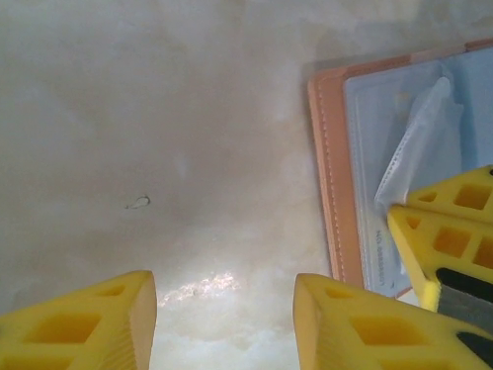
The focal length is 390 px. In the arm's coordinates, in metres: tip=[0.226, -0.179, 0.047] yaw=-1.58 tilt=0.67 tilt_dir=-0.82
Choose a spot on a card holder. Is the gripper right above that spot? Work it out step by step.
Card holder: pixel (328, 176)
Going straight down, the gripper lands at: (169, 254)
Gap right in the picture ≈ 0.064 m
Gap up in the picture ≈ 0.023 m
Picture right, in the arm's axes = (cos(yaw), sin(yaw)) = (cos(-1.58), sin(-1.58)) = (-0.009, -1.000)
Picture up, in the arm's axes = (-sin(yaw), cos(yaw)) = (1.000, -0.009)
Move = gap right × picture right + gap up × picture up = 0.064 × (-0.009, -1.000) + 0.023 × (1.000, -0.009) = (0.022, -0.064) m
Target = tip + move = (0.226, -0.179) + (0.022, -0.064) = (0.248, -0.243) m
Length of the move = √(0.022² + (-0.064)²) = 0.068 m
Lined up (within 0.02 m)? 0.068 ≥ 0.02, so no
